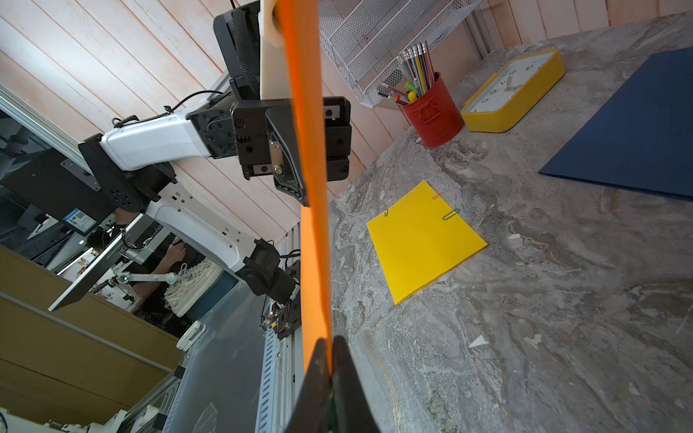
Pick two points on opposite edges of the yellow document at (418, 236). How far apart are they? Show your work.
Real span ≈ 15.1 cm
Endpoints: (380, 263), (456, 212)
Span in the image = sqrt((456 - 380)^2 + (263 - 212)^2) = 92 px
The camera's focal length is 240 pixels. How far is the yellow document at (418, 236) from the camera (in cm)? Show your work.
Depth = focal length * real span / span in the image = 240 * 15.1 / 92 = 39.4 cm
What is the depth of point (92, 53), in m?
0.596
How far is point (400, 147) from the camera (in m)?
0.676
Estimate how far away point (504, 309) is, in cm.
26.4
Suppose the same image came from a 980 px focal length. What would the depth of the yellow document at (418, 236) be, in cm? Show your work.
Depth = focal length * real span / span in the image = 980 * 15.1 / 92 = 160.8 cm
